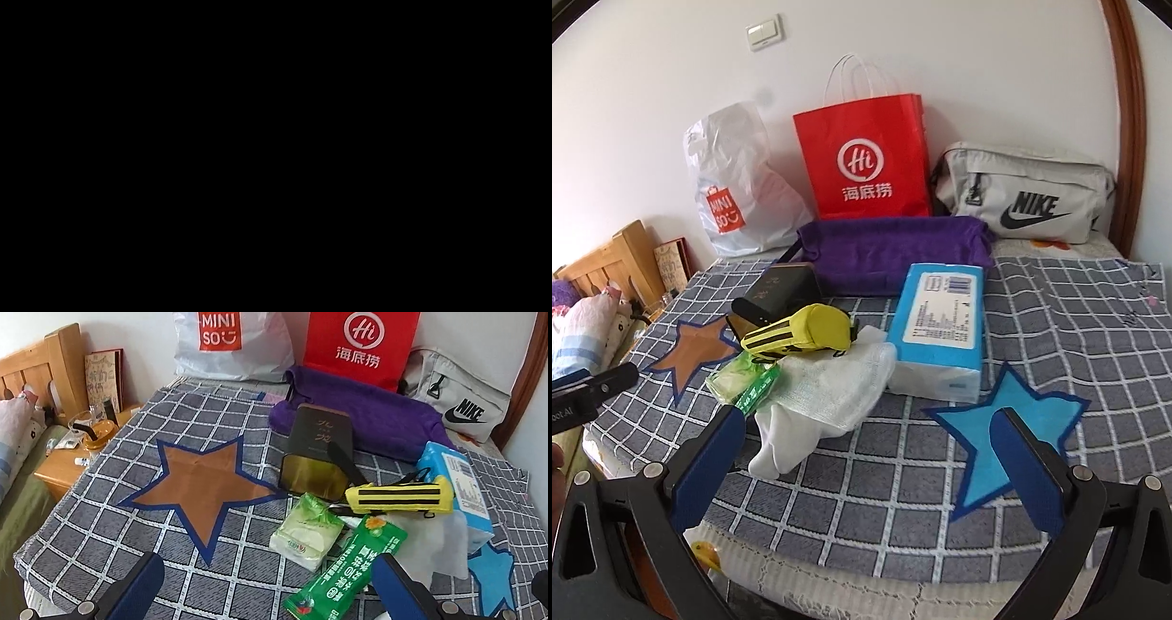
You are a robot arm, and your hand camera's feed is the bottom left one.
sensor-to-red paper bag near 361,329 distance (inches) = 16.1
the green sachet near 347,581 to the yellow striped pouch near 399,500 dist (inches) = 3.4
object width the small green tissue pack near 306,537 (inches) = 2.1
